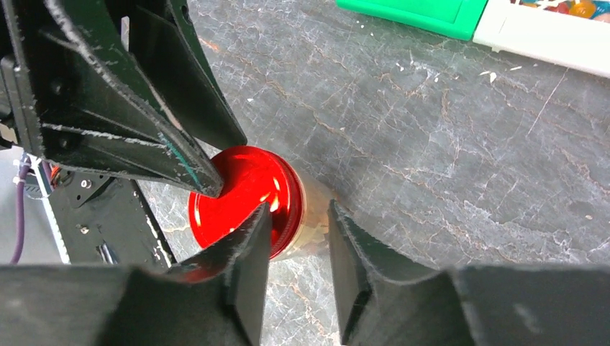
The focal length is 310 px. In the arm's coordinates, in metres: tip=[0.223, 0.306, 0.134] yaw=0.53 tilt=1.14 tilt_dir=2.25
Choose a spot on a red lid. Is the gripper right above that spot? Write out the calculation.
Red lid: at (259, 176)
Going straight down, the gripper lands at: (305, 211)
Offset right in the image ≈ -0.023 m
Offset up in the image ≈ 0.018 m
Image right, in the arm's axes = (cos(yaw), sin(yaw)) = (cos(0.53), sin(0.53)) = (0.863, 0.506)
Image up, in the arm's axes = (-sin(yaw), cos(yaw)) = (-0.506, 0.863)
Move = offset right * image right + offset up * image up = -0.023 * (0.863, 0.506) + 0.018 * (-0.506, 0.863) = (-0.029, 0.004) m
New position = tip + move = (0.223, 0.306) + (-0.029, 0.004) = (0.194, 0.310) m
Length of the move = sqrt((-0.029)^2 + 0.004^2) = 0.029 m
Lined up (within 0.02 m)? 0.029 >= 0.02, so no
